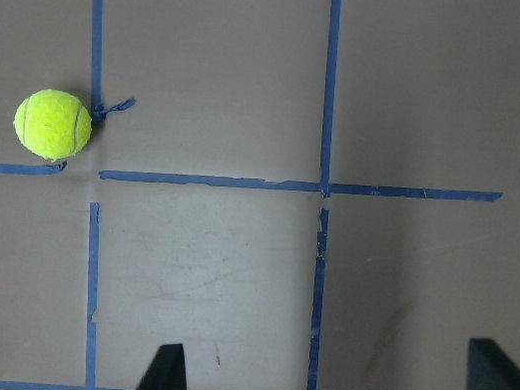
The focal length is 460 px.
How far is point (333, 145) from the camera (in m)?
0.477
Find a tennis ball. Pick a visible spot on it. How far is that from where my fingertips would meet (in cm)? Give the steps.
Where the fingertips would meet: at (323, 353), depth ≈ 16.0 cm
Tennis ball: at (52, 123), depth ≈ 41.8 cm
Ahead = object depth - fingertip depth = 41.8 - 16.0 = 25.8 cm
Right of the fingertips ≈ -22.5 cm
Down from the fingertips ≈ -11.6 cm
Distance = √(ahead² + right² + down²) = √(25.8² + (-22.5)² + (-11.6)²) = 36.1 cm
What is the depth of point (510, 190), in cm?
48.0
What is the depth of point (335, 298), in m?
0.492
